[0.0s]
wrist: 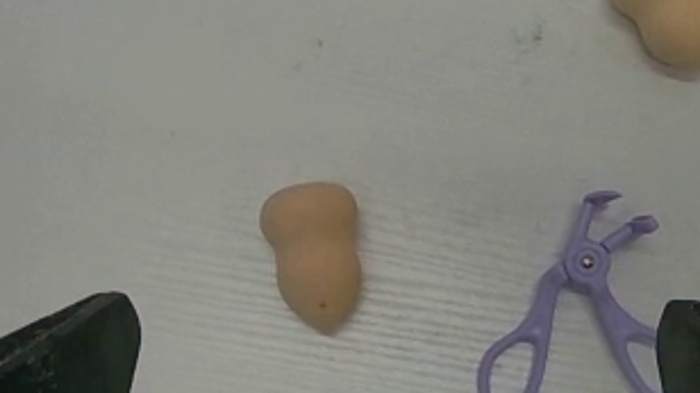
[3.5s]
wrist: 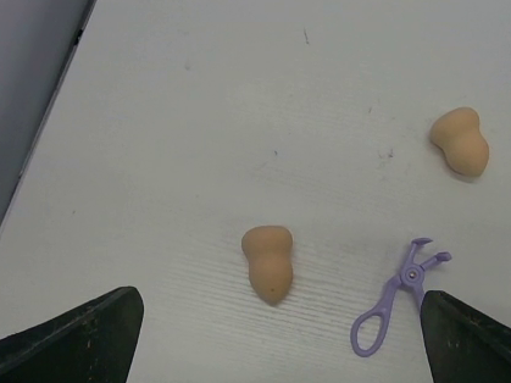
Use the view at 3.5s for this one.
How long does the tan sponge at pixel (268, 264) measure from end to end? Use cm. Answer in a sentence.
Taking its longest dimension, the tan sponge at pixel (268, 264) measures about 6 cm.

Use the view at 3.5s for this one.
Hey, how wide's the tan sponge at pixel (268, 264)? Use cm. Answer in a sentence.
A gripper closing on the tan sponge at pixel (268, 264) needs an opening of about 3 cm.

